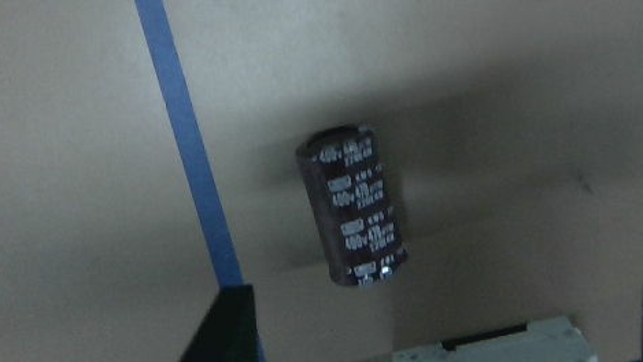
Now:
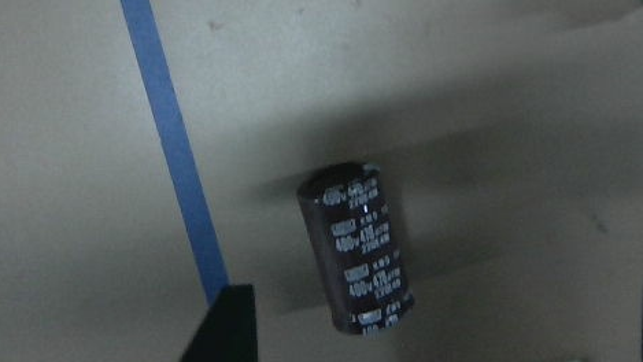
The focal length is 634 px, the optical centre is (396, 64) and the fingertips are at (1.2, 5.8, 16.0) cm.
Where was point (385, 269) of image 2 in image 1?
[380, 223]
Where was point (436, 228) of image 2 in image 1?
[429, 188]
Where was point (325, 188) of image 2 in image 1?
[322, 147]
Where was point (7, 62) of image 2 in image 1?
[18, 30]
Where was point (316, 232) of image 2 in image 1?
[313, 189]
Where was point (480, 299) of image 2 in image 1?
[472, 255]
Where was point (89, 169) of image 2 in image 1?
[97, 133]
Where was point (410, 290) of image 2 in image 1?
[404, 244]
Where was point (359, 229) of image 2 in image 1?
[355, 186]
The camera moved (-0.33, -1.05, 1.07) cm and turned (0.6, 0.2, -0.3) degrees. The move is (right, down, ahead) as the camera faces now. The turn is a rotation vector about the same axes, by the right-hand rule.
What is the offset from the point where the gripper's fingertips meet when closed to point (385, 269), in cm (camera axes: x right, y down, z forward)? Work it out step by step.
Match in image 1: (380, 223)
Lens distortion: small
Corrected for the turn = (380, 223) rotated by (-0.6, -0.2, 0.3) degrees = (377, 230)
Disparity in y = 230 − 269 = -39 px
Pixels from centre = 230 − 64 = 166 px
Depth = (focal length × move down − pixels from centre × move ahead) / disparity = (634 × (-1.05) − 166 × 1.07) / (-39) = (-665.7 − 177.62) / (-39) = -843.32 / (-39) = 21.6 cm
Right of the camera = (x − centre x) × depth / focal length = (385 − 396) × 21.6 / 634 = -0.4 cm
Down from the camera = (y − centre y) × depth / focal length = (269 − 64) × 21.6 / 634 = 7.0 cm
From the fingertips = (right, down, depth) − fingertips = (-0.4, 7.0, 21.6) − (1.2, 5.8, 16.0) = (-1.6, 1.2, 5.6) cm
Between the fingers? no
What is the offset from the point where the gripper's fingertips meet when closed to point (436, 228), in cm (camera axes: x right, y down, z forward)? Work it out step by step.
Match in image 1: (429, 188)
Lens distortion: small
Corrected for the turn = (429, 188) rotated by (-0.6, -0.2, 0.3) degrees = (426, 195)
Disparity in y = 195 − 228 = -33 px
Pixels from centre = 195 − 64 = 131 px
Depth = (focal length × move down − pixels from centre × move ahead) / disparity = (634 × (-1.05) − 131 × 1.07) / (-33) = (-665.7 − 140.17) / (-33) = -805.87 / (-33) = 24.4 cm
Right of the camera = (x − centre x) × depth / focal length = (436 − 396) × 24.4 / 634 = 1.5 cm
Down from the camera = (y − centre y) × depth / focal length = (228 − 64) × 24.4 / 634 = 6.3 cm
From the fingertips = (right, down, depth) − fingertips = (1.5, 6.3, 24.4) − (1.2, 5.8, 16.0) = (0.3, 0.5, 8.4) cm
Between the fingers? no
